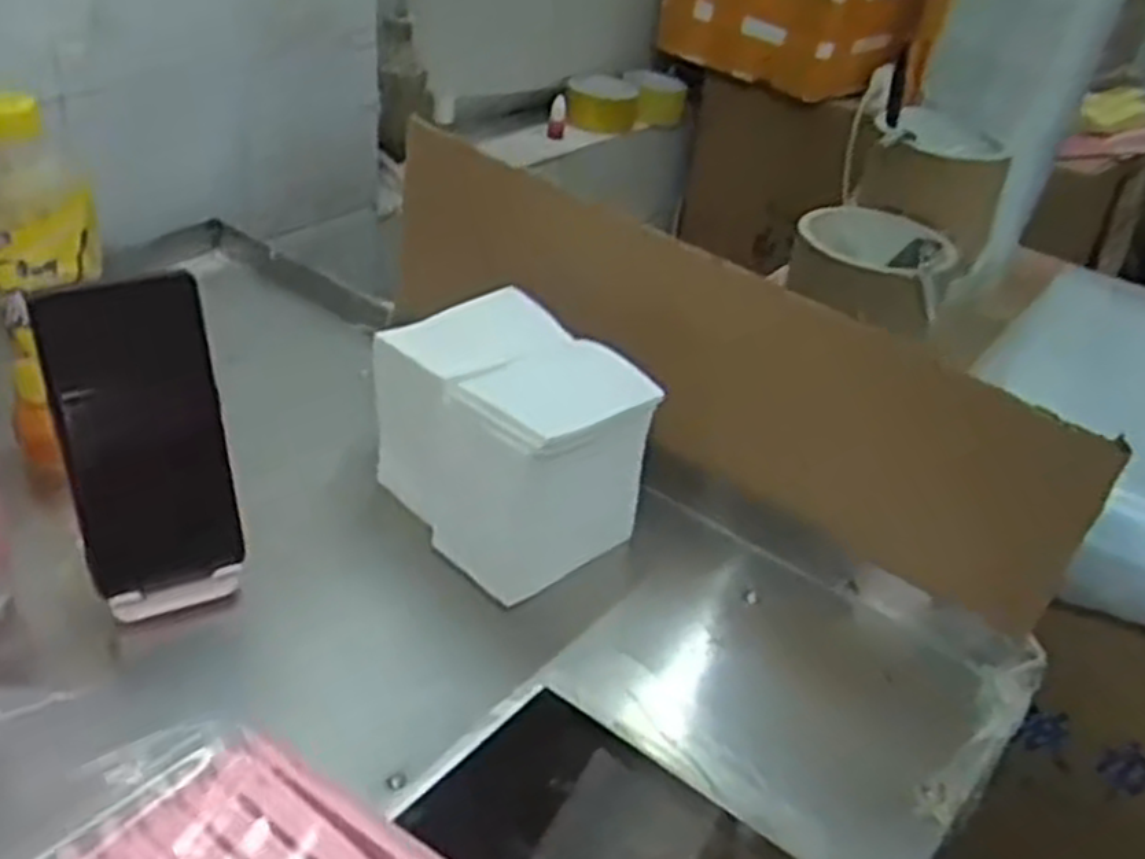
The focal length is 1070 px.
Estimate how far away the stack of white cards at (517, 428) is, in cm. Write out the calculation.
Edge pixels: (509, 287), (509, 607)
Physical size ≈ 18.9 cm
Size in the image = 607 - 287 = 320 px
Depth = focal length × physical size / size in the image = 1070 × 18.9 / 320 = 63.2 cm
